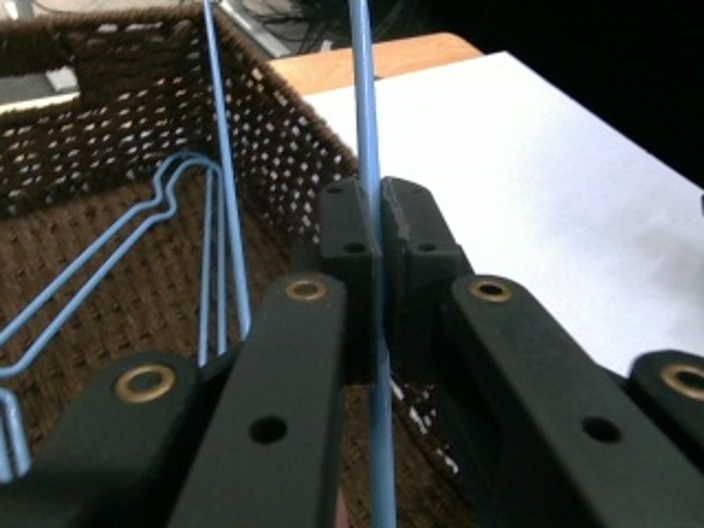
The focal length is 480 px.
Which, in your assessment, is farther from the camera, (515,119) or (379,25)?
(379,25)

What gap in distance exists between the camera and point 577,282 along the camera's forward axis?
423 millimetres

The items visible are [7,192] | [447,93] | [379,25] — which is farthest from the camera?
[379,25]

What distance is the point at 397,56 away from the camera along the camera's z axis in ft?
2.155

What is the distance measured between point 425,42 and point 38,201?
0.587m

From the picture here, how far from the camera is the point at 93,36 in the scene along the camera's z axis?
0.275 meters

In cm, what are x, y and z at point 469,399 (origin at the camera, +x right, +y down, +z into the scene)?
(1.9, 2.2, 7.8)

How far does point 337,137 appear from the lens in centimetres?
25.8

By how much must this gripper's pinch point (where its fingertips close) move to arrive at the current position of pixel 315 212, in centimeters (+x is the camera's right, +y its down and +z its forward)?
(-2.5, -2.7, 18.8)

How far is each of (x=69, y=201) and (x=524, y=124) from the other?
49.8 cm

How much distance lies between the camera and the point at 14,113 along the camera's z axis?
0.277m

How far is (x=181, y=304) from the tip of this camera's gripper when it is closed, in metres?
0.223

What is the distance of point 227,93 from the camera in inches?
12.90

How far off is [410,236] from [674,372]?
0.046 m

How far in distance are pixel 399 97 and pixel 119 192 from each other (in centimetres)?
33.1

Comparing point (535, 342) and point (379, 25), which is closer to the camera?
point (535, 342)

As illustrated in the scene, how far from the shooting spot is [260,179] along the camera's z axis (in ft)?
1.105

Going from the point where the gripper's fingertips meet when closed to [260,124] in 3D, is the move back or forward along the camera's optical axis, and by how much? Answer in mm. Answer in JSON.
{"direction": "forward", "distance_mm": 200}

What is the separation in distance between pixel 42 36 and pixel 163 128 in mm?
102

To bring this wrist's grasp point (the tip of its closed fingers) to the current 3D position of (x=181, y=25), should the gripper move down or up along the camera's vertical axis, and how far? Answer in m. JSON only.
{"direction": "up", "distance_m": 0.150}

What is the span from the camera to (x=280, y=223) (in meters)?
0.336

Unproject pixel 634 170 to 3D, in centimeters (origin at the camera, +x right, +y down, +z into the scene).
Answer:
(34.4, -11.4, 58.4)

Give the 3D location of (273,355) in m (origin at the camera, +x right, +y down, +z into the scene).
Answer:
(-0.010, 0.012, 0.064)

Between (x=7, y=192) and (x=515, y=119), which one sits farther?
(x=515, y=119)

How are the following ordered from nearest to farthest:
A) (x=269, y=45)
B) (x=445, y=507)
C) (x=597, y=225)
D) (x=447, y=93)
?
1. (x=445, y=507)
2. (x=597, y=225)
3. (x=447, y=93)
4. (x=269, y=45)

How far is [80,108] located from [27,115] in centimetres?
3.0

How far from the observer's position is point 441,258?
86 millimetres
